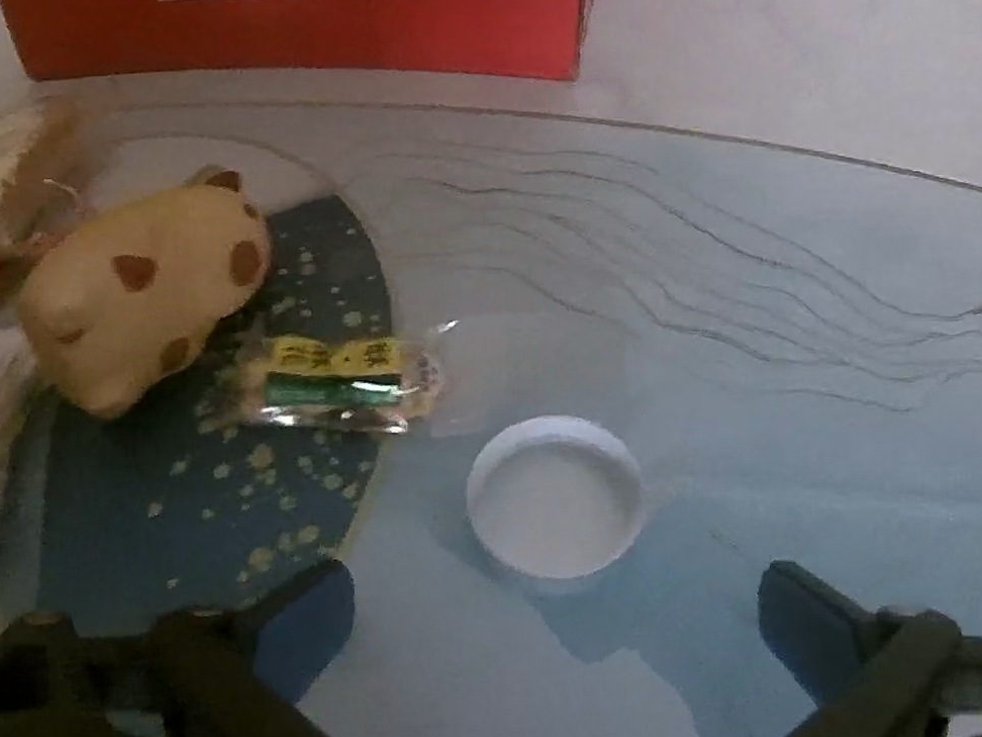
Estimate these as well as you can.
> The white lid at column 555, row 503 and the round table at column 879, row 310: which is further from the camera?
My answer is the round table.
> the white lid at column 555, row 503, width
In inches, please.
Approximately 1.6 inches.
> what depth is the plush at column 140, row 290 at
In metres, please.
Its depth is about 0.162 metres.
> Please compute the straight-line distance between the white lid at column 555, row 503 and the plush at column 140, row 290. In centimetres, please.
Close to 11.3 centimetres.
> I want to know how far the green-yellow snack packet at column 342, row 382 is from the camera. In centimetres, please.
Around 17.8 centimetres.
